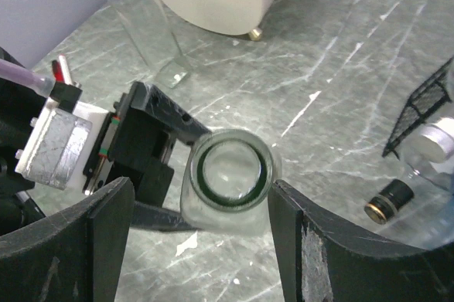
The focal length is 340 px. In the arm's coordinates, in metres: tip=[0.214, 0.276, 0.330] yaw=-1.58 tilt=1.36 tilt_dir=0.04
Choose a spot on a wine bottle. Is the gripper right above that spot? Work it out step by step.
Wine bottle: pixel (230, 179)
Going straight down, the gripper lands at: (261, 274)
Offset right in the picture ≈ 0.005 m, after correcting for the viewing angle (in raw pixels, the point is left of the landing spot)
Offset up in the picture ≈ 0.024 m
Picture right, in the arm's axes = (cos(yaw), sin(yaw)) = (cos(-1.58), sin(-1.58)) = (-0.009, -1.000)
Picture up, in the arm's axes = (-sin(yaw), cos(yaw)) = (1.000, -0.009)
Move = offset right × picture right + offset up × picture up = 0.005 × (-0.009, -1.000) + 0.024 × (1.000, -0.009) = (0.024, -0.005) m
New position = tip + move = (0.214, 0.276) + (0.024, -0.005) = (0.238, 0.271) m
Length of the move = √(0.024² + (-0.005)²) = 0.025 m
Lined up (within 0.02 m)? 0.025 ≥ 0.02, so no
